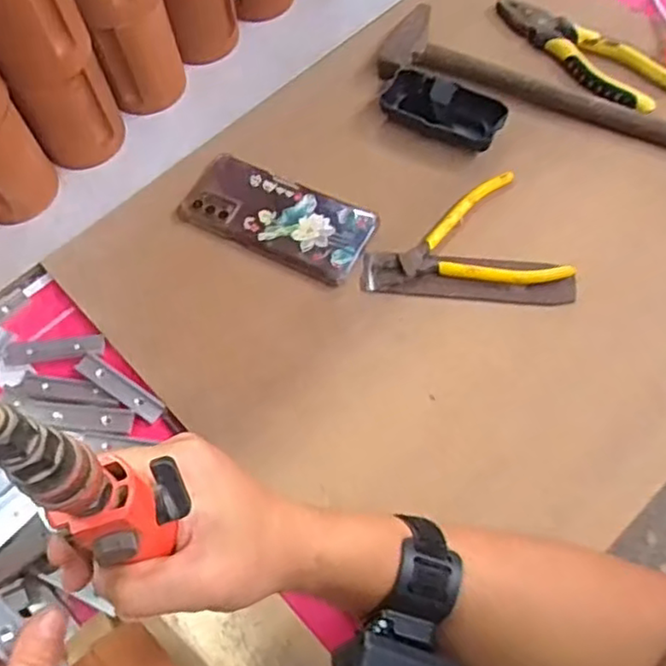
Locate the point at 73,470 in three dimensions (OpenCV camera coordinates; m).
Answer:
(-0.093, 0.050, 0.239)

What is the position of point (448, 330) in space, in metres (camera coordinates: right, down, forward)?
(0.090, -0.002, 0.525)

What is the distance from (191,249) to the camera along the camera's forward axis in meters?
0.573

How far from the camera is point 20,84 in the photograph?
52.9cm

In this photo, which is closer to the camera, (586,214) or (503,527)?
(503,527)

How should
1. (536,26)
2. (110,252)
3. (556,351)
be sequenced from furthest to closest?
(536,26), (110,252), (556,351)

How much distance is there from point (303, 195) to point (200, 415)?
208mm

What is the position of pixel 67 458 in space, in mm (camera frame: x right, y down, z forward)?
(-94, 45, 235)

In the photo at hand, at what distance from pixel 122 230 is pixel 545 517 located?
41.4 centimetres

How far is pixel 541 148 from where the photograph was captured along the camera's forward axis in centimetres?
57.9

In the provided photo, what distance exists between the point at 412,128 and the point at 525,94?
0.333ft

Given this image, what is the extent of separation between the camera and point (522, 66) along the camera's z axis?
638mm

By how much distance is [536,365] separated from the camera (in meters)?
0.515

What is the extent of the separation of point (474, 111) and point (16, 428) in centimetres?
50.7

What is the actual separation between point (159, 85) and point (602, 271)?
16.60 inches

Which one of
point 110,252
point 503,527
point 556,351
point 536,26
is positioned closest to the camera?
point 503,527

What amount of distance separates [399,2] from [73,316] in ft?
1.434

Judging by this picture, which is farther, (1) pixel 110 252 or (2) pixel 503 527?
(1) pixel 110 252

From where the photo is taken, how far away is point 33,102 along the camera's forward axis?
545 mm

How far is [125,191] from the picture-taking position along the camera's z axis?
597 mm

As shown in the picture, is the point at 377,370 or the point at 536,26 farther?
the point at 536,26

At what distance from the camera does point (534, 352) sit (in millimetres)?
518

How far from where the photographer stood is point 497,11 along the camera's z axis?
0.660 meters
